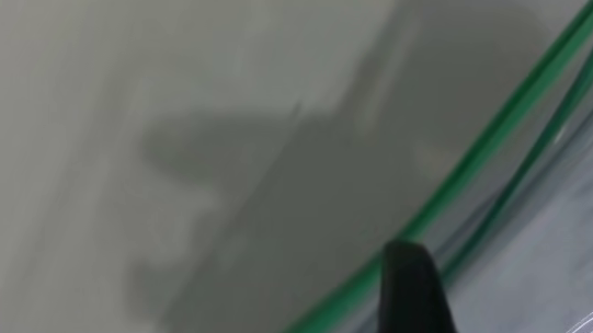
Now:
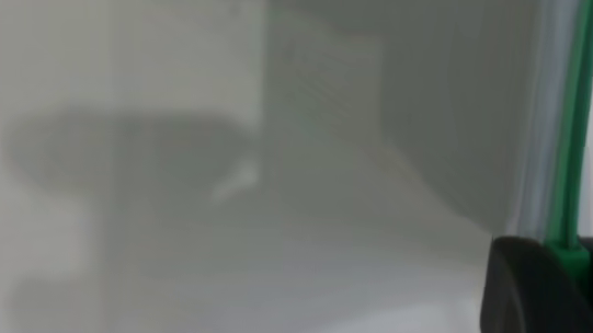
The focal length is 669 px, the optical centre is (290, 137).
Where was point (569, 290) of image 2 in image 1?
on the gripper
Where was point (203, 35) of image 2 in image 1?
[261, 147]
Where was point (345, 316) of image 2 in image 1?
out of view
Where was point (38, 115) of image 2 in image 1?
[116, 217]
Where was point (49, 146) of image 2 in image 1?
[124, 244]
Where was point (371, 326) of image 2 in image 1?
out of view
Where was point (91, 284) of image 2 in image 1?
out of view
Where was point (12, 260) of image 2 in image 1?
out of view
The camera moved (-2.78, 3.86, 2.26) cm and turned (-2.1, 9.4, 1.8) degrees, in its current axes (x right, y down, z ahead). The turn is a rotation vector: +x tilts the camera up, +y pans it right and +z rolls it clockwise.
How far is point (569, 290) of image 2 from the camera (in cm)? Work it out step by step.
Match in image 1: it moves with the camera, so can't triangulate
Depth by eye ≈ 10.6 cm
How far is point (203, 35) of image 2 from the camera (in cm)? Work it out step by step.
Match in image 1: (261, 147)
Lens distortion: small
With the camera's turn undone = (261, 147) rotated by (2.1, -9.4, -1.8) degrees = (149, 125)
Disparity in y = 125 − 35 = 90 px
Pixels from centre = 125 − 137 = -12 px
Depth = (focal length × move down − pixels from centre × move ahead) ÷ disparity = (669 × 3.86 − (-12) × 2.26) ÷ 90 = (2582.34 − (-27.12)) ÷ 90 = 2609.46 ÷ 90 = 29.0 cm
